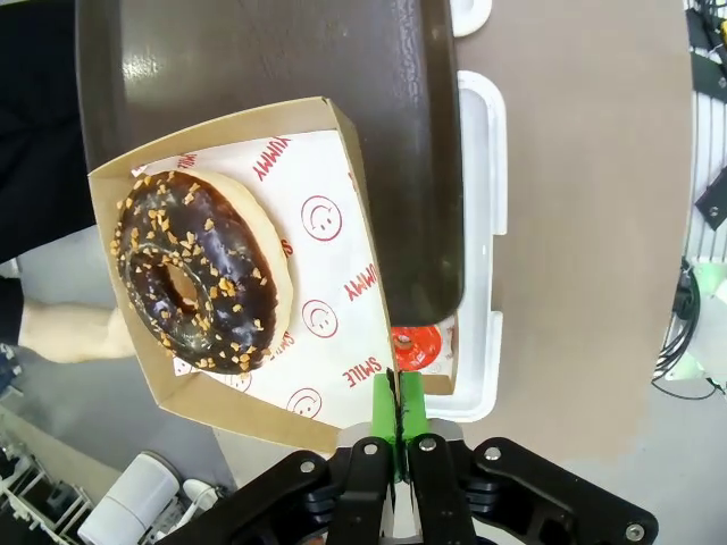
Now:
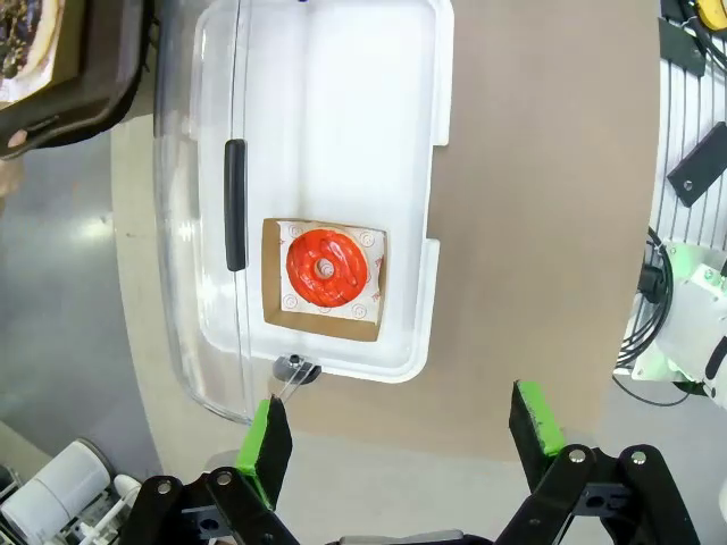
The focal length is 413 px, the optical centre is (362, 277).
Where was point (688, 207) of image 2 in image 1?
[714, 230]
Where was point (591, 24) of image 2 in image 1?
[632, 96]
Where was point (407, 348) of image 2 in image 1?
[477, 392]
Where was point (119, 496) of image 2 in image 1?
[191, 500]
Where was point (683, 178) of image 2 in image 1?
[709, 205]
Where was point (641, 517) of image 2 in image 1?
on the gripper
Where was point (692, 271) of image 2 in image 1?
[716, 287]
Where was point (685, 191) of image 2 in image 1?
[711, 216]
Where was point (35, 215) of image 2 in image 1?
[71, 248]
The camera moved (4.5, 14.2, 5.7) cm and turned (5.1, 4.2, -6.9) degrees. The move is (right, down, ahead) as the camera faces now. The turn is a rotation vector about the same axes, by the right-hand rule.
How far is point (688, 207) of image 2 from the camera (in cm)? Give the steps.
Same point in image 1: (714, 230)
Lens distortion: too large to triangulate
Depth: about 47.4 cm
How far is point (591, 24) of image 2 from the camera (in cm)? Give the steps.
Same point in image 1: (632, 96)
Lens distortion: too large to triangulate
Depth: about 33.9 cm
